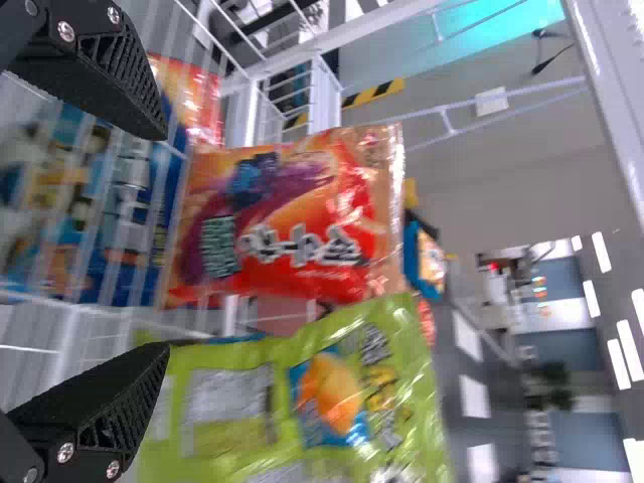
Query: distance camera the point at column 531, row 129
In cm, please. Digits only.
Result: 152.5
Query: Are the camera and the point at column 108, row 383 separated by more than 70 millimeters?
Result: yes
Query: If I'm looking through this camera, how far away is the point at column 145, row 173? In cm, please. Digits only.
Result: 38.5
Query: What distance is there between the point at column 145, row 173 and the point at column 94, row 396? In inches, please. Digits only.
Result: 12.3
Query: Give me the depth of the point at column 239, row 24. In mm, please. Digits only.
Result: 2201
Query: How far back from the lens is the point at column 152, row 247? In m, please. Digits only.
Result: 0.372
